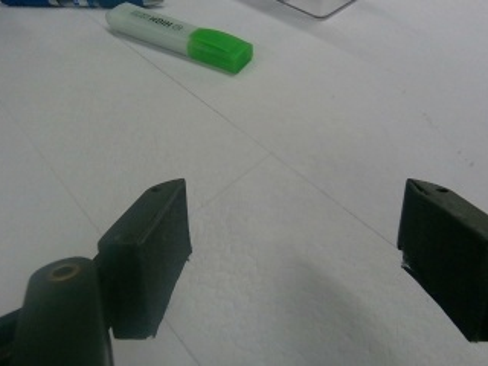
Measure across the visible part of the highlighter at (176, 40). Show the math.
Actual size ≈ 2.1 cm
Opposite edges: (173, 51), (183, 23)
Apparent size = √((183 - 173)² + (51 - 23)²) = 30 px
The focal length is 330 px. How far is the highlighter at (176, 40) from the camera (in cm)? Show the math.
Depth = focal length × actual size / apparent size = 330 × 2.1 / 30 = 23.1 cm
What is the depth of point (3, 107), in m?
0.21
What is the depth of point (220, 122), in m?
0.20
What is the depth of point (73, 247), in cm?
15.3
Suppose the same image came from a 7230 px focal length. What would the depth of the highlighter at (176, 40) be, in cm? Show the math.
Depth = focal length × actual size / apparent size = 7230 × 2.1 / 30 = 506.1 cm
